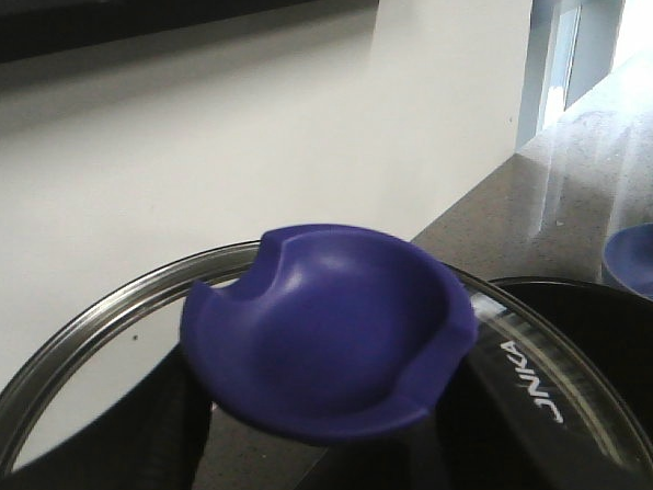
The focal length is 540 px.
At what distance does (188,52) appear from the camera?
12.88 inches

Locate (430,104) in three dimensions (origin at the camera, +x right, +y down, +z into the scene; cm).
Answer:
(11.3, -15.3, 58.4)

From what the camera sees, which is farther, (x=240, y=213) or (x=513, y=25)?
(x=513, y=25)

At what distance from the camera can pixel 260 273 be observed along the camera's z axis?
0.388 feet

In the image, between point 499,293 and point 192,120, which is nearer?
point 499,293

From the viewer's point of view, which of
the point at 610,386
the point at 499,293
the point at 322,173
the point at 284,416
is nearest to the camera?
the point at 284,416

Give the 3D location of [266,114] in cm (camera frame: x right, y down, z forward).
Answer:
(-4.4, -9.6, 39.6)

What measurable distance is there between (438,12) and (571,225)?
30.3 cm

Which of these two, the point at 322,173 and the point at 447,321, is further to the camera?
the point at 322,173

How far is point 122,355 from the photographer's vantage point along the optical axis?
17.8 centimetres

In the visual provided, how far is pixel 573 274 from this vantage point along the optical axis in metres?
0.573

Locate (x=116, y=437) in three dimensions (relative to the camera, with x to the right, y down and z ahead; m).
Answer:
(-0.028, 0.026, 0.075)

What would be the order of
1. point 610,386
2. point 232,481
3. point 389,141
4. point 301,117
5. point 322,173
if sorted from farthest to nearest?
point 389,141 → point 322,173 → point 301,117 → point 232,481 → point 610,386

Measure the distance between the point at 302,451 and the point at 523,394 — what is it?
1.152 ft

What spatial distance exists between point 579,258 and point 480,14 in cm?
29.7

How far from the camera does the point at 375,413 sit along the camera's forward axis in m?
0.087

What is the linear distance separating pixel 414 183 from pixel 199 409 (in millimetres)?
537

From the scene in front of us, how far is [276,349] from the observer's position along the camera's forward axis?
4.18 inches

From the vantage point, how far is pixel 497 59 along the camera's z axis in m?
0.692

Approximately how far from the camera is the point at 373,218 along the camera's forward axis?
562mm

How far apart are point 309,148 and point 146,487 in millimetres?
387

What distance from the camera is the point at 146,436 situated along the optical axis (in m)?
0.076

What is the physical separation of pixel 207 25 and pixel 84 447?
307 millimetres
